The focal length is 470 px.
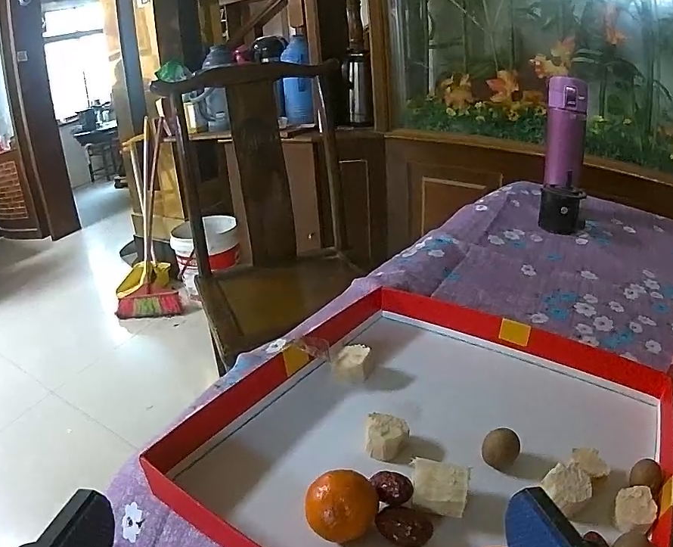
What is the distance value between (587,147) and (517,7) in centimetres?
50.3

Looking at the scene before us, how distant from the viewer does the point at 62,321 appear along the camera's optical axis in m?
2.004

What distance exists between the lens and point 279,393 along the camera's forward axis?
30.3 cm

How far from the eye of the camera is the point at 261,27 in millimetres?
1960

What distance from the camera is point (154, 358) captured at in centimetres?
166.7

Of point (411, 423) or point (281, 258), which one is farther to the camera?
point (281, 258)

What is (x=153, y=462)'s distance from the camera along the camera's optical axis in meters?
0.222

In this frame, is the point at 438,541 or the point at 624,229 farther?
the point at 624,229

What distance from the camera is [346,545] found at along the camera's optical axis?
0.195 metres

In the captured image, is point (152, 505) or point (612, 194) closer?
point (152, 505)

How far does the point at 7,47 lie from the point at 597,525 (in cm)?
418.8

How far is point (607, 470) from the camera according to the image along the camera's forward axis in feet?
0.697

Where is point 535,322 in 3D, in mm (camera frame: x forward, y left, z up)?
(403, -184, -40)

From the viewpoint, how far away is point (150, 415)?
136.4 centimetres

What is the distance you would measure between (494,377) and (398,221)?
139.6 cm

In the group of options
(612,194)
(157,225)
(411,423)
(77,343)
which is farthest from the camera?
(157,225)

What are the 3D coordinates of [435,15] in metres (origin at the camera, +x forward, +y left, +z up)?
(1.403, -0.344, 0.897)

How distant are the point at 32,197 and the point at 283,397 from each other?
3.904 m

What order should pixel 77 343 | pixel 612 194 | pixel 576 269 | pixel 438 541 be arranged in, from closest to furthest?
pixel 438 541 < pixel 576 269 < pixel 612 194 < pixel 77 343

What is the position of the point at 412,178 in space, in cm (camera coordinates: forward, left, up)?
(159.7, -26.4, 33.7)

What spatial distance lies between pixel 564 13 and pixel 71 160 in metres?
4.668

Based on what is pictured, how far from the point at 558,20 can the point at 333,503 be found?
60.55 inches

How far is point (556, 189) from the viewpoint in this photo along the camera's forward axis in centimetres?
61.1
